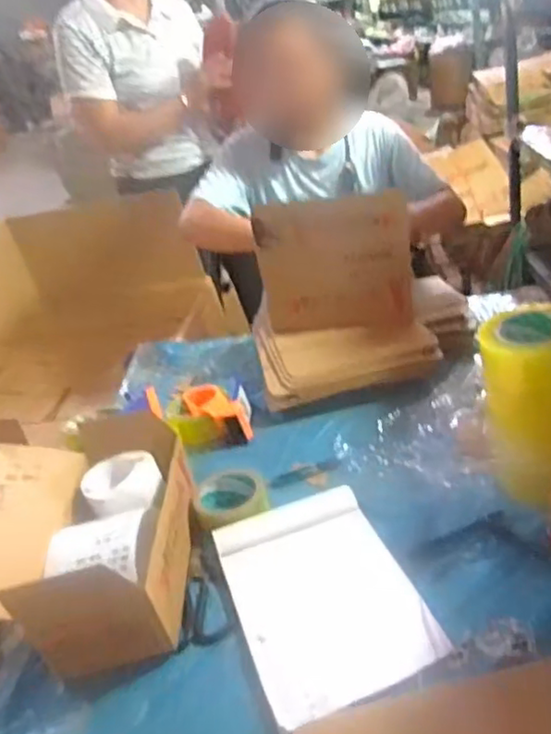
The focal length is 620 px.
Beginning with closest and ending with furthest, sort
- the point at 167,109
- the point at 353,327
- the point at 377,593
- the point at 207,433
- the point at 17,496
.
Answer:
the point at 377,593, the point at 17,496, the point at 207,433, the point at 353,327, the point at 167,109

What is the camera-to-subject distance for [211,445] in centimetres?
105.0

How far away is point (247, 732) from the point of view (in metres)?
0.607

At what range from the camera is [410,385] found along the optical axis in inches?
42.76

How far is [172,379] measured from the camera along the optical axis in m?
1.327

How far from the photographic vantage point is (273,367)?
1.132m

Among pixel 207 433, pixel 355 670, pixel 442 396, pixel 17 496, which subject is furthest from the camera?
pixel 207 433

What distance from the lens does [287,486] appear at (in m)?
0.929

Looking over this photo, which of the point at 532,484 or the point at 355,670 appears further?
the point at 532,484

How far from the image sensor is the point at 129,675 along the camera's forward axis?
2.291ft

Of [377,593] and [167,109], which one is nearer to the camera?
[377,593]

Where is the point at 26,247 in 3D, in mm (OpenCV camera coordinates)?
(-726, -360, 2040)

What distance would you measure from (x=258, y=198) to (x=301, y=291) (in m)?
0.341

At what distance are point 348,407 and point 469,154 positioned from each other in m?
1.915

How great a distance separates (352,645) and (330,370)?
518 mm

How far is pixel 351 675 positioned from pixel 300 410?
1.727 feet

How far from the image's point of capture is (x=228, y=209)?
4.399 feet

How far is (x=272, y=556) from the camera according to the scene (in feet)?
2.617

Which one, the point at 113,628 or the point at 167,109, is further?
the point at 167,109

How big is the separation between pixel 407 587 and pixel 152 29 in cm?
172.9

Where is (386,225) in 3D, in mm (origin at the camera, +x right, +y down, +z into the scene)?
(207, -258, 1115)

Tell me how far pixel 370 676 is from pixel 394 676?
0.025 meters

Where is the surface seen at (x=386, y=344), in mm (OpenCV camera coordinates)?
(209, -41, 1128)
